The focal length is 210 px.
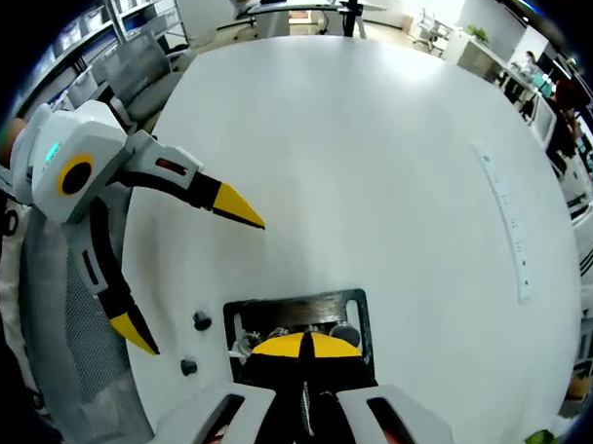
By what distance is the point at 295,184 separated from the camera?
9.10 inches

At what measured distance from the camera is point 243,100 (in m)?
0.292

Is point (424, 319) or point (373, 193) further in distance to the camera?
point (373, 193)

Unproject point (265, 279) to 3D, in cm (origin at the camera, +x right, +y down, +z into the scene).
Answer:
(-3.0, 5.6, 19.5)

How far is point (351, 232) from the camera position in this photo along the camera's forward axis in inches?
8.28

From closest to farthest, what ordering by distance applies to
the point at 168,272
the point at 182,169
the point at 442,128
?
1. the point at 182,169
2. the point at 168,272
3. the point at 442,128

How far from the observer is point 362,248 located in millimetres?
204

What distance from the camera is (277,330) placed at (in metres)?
0.137

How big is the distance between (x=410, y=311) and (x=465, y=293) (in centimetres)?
8.8

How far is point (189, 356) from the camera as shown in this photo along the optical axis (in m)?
0.166

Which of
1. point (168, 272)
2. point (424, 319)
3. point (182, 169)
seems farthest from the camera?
point (168, 272)

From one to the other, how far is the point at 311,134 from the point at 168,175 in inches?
7.45

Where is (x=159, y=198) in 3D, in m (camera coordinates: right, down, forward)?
(-0.182, -0.035, 0.232)

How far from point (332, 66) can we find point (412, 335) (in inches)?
18.48

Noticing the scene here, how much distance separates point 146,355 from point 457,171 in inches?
19.55

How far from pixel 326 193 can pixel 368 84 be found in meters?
0.262

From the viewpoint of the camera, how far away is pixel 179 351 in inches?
6.57

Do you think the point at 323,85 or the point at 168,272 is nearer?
the point at 168,272

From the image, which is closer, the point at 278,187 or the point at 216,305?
the point at 216,305

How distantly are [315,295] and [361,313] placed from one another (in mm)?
50

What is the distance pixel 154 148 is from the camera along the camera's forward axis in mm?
124

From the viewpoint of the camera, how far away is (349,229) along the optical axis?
0.212 meters

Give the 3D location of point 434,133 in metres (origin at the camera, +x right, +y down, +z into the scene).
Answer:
(0.226, -0.152, 0.267)
